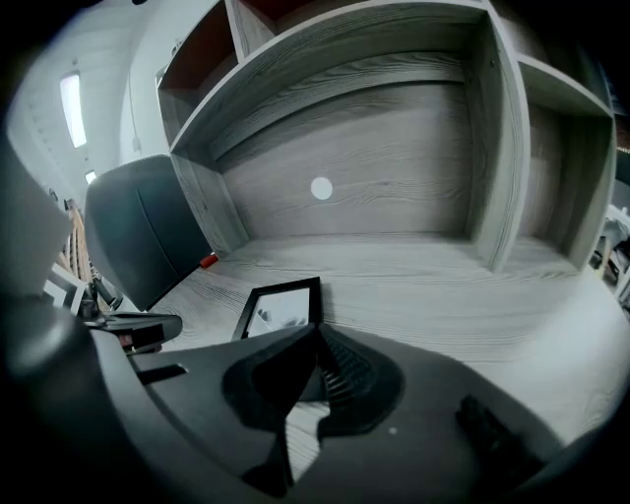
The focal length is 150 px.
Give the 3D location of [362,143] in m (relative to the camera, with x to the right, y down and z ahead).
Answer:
(0.081, -0.197, 0.227)

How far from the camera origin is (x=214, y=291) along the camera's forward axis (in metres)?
0.27

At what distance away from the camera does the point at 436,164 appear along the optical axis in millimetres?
195

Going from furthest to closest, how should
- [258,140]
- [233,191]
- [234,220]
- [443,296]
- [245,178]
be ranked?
[234,220]
[233,191]
[245,178]
[258,140]
[443,296]

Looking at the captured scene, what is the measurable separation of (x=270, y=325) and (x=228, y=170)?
0.44 m

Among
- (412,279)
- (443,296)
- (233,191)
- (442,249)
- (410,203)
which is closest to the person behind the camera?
(443,296)

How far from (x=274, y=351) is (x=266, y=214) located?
39.8cm

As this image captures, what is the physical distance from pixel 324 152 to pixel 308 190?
0.09m

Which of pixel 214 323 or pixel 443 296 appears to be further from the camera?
pixel 214 323

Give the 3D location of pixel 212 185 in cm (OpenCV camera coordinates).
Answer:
(-30.8, -19.6, 36.0)

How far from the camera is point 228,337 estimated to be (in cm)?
16.7

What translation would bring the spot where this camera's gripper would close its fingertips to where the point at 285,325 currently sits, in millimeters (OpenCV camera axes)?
(-30, 32, 55)

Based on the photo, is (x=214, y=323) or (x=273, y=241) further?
(x=273, y=241)

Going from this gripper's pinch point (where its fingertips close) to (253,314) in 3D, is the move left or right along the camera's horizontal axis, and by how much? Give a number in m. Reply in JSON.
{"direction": "left", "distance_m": 0.080}

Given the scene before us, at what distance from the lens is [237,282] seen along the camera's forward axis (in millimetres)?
278

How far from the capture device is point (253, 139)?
28.9 cm

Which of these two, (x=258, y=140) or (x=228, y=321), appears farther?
(x=258, y=140)

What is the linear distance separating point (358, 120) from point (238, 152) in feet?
1.00

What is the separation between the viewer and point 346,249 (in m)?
0.29

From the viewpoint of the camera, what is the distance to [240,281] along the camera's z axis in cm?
27.9

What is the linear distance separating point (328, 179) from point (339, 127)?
10.4 cm

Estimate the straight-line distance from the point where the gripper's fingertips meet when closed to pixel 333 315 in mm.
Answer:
71

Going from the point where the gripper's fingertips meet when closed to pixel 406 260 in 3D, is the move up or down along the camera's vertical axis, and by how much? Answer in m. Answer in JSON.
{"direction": "up", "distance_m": 0.040}

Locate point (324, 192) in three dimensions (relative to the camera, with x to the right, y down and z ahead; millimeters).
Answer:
(15, -131, 310)

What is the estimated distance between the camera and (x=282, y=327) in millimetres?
160

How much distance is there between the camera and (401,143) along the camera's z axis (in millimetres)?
201

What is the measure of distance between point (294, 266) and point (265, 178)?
24.0 cm
